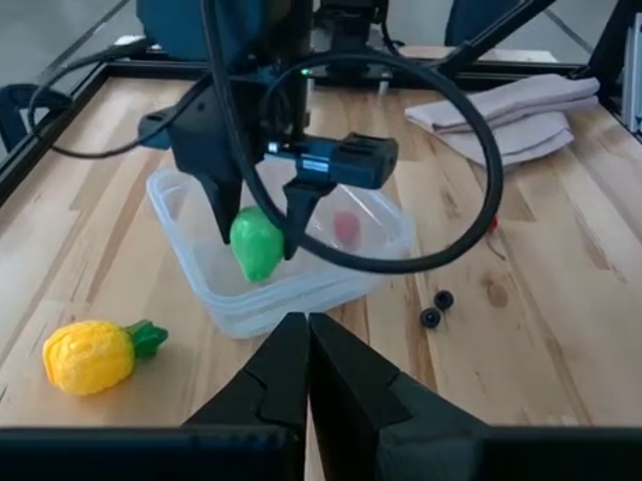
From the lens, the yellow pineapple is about 290 millimetres away.
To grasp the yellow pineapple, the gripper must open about 45 millimetres.
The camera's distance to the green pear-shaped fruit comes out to 319 millimetres.
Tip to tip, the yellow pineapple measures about 71 millimetres.
